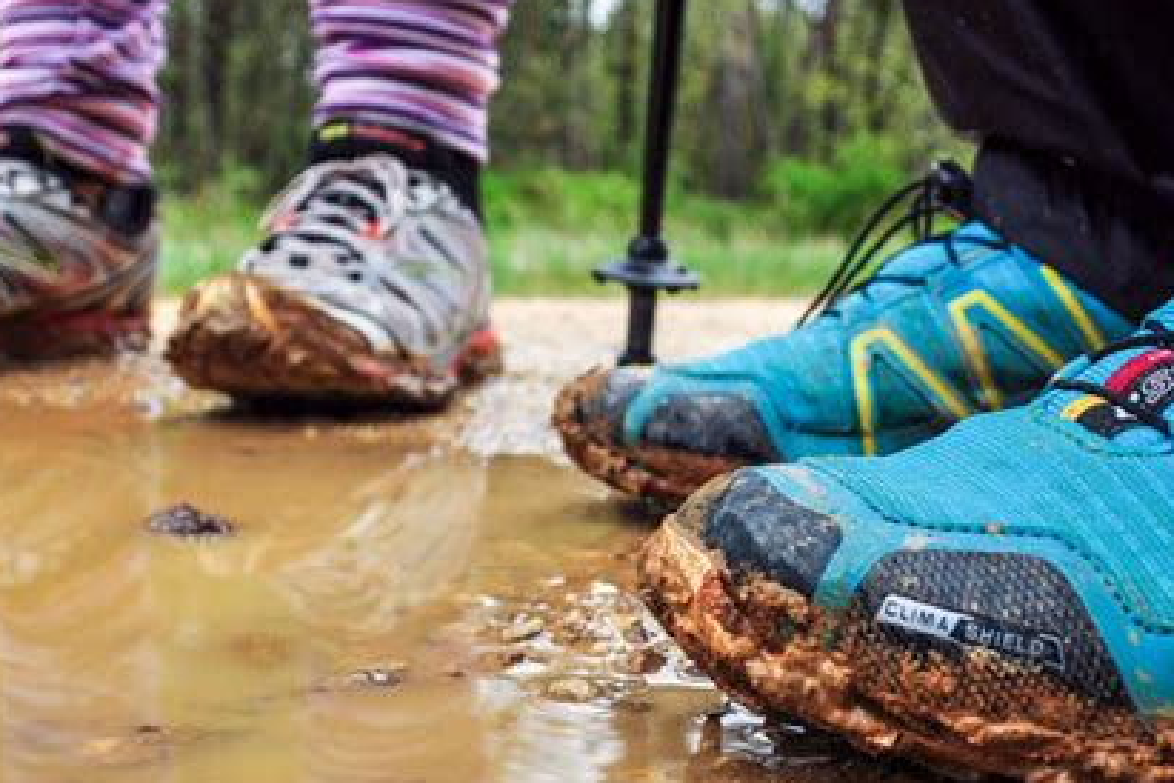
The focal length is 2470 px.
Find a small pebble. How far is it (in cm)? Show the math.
Location: (189, 524)
Endpoints: (147, 518), (235, 530)
Span in the image = √((235 - 147)² + (530 - 518)²) = 89 px
Actual span ≈ 3.2 cm
Depth = focal length · actual span / span in the image = 2470 · 3.2 / 89 = 88.8 cm
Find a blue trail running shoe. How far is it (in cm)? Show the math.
Location: (846, 358)
Endpoints: (578, 461), (1064, 278)
Span in the image = √((1064 - 578)² + (461 - 278)²) = 519 px
Actual span ≈ 18.9 cm
Depth = focal length · actual span / span in the image = 2470 · 18.9 / 519 = 89.9 cm
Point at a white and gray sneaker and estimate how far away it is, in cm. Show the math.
Location: (349, 295)
Endpoints: (167, 352), (484, 252)
Span in the image = √((484 - 167)² + (352 - 252)²) = 332 px
Actual span ≈ 14.6 cm
Depth = focal length · actual span / span in the image = 2470 · 14.6 / 332 = 108.6 cm
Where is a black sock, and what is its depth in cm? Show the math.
Location: (404, 150)
Endpoints: (318, 127), (478, 178)
Span in the image = √((478 - 318)² + (178 - 127)²) = 168 px
Actual span ≈ 7.9 cm
Depth = focal length · actual span / span in the image = 2470 · 7.9 / 168 = 116.1 cm
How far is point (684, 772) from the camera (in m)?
0.687
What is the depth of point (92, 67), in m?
1.239
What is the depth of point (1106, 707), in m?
0.670
